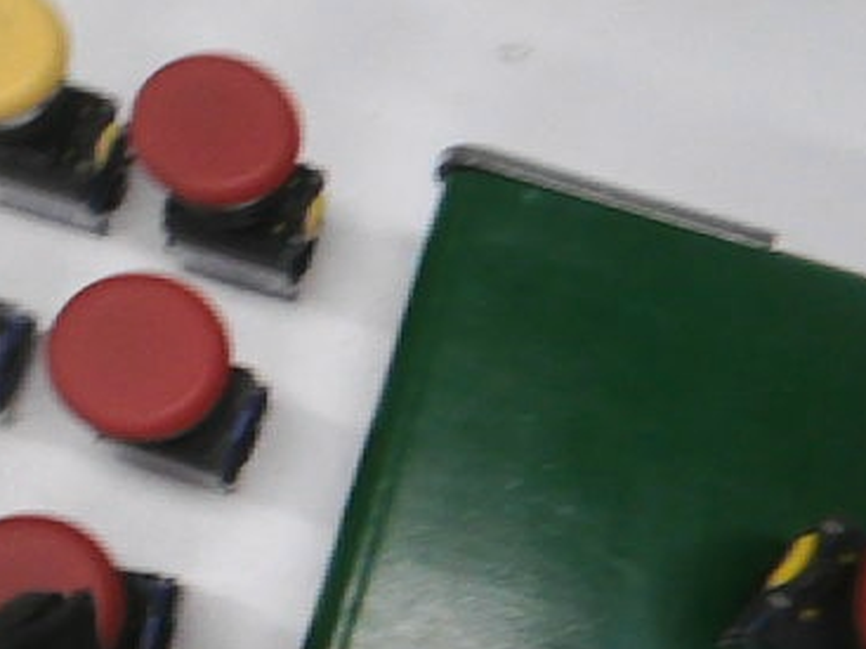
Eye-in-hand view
**Question:** Right or left? Which way must the red button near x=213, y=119 be moved for it to appear horizontally centred in the photo?
**Answer:** right

**Question:** Is the red button narrow enough for gripper fingers that max out at 2 cm? Answer yes or no.
**Answer:** no

